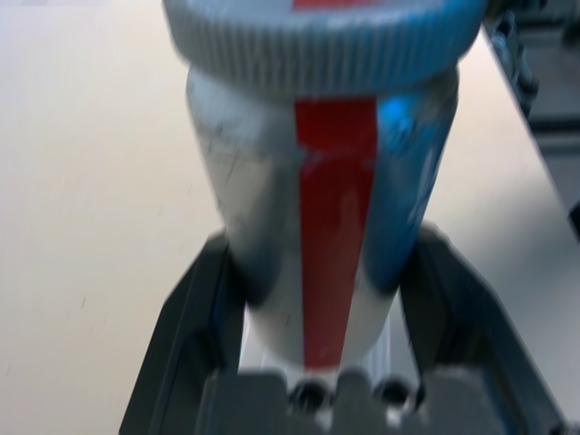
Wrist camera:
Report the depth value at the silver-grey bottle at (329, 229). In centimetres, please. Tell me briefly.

Somewhere near 8.7 centimeters.

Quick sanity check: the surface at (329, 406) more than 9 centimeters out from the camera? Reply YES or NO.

NO

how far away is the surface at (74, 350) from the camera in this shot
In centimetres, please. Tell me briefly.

21.3 centimeters.

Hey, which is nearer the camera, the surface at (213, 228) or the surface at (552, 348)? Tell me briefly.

The surface at (552, 348), by the look of it.

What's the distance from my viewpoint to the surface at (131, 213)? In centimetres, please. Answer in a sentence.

I'd estimate 28.9 centimeters.

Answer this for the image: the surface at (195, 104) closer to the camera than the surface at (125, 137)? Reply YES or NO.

YES

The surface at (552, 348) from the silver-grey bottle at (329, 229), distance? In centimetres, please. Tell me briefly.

Close to 19.2 centimeters.

